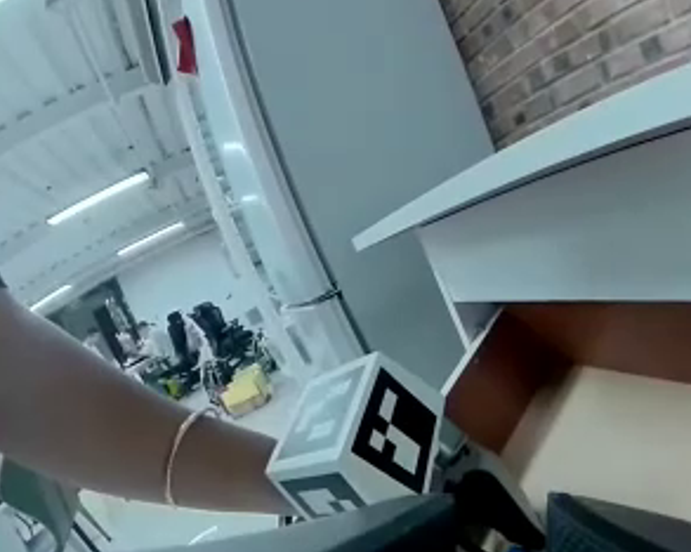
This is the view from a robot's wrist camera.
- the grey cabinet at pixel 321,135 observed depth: 27.8 inches.
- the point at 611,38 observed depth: 19.3 inches.
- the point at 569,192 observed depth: 6.3 inches.
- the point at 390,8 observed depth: 30.1 inches.
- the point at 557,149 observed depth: 3.9 inches.
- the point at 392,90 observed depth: 29.6 inches.
